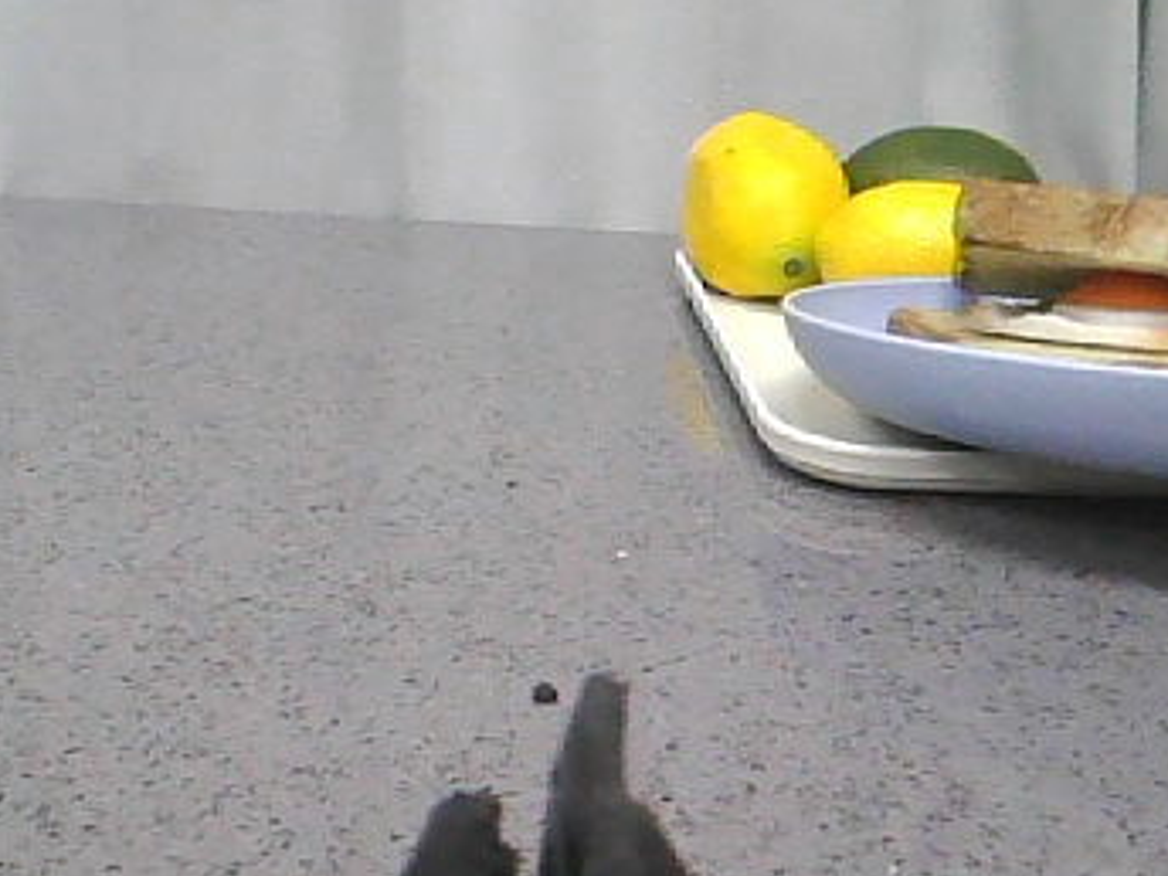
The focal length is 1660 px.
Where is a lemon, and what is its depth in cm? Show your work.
Position in the image: (765, 174)
Edges: (727, 289), (786, 123)
Span in the image = sqrt((786 - 727)^2 + (289 - 123)^2) = 176 px
True span: about 6.9 cm
Depth = focal length * true span / span in the image = 1660 * 6.9 / 176 = 65.1 cm
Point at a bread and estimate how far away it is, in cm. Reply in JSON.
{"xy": [1037, 239], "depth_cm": 46.2}
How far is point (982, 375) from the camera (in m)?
0.406
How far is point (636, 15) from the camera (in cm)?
74.3
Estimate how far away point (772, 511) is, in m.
0.451
